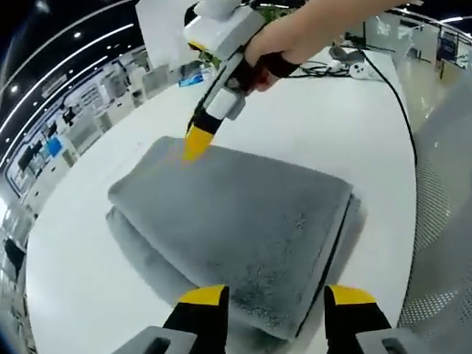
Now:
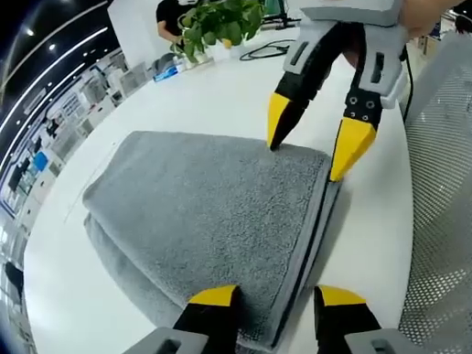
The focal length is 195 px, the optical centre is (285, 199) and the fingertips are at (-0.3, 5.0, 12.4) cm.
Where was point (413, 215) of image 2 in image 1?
[415, 238]
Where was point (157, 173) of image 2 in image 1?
[189, 179]
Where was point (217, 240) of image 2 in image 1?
[249, 243]
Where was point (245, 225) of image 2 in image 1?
[275, 233]
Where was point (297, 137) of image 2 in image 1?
[322, 165]
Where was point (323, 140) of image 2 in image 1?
[345, 170]
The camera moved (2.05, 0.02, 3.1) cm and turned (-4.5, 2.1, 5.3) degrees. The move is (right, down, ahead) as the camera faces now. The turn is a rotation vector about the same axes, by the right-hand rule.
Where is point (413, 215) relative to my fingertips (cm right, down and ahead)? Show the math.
Same point in image 1: (415, 238)
Lens distortion: too large to triangulate
Depth by eye ≈ 14.9 cm
Right of the camera ≈ 11.8 cm
Down from the camera ≈ 1.5 cm
Offset = (right, down, depth) - fingertips = (11.8, 1.5, 14.9) - (-0.3, 5.0, 12.4) = (12.1, -3.5, 2.5) cm
Is that point where the fingertips would close? no
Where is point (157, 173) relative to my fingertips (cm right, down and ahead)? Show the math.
Same point in image 1: (189, 179)
Lens distortion: too large to triangulate
Depth by eye ≈ 18.8 cm
Right of the camera ≈ -14.7 cm
Down from the camera ≈ -3.0 cm
Offset = (right, down, depth) - fingertips = (-14.7, -3.0, 18.8) - (-0.3, 5.0, 12.4) = (-14.4, -8.0, 6.4) cm
Is that point where the fingertips would close? no
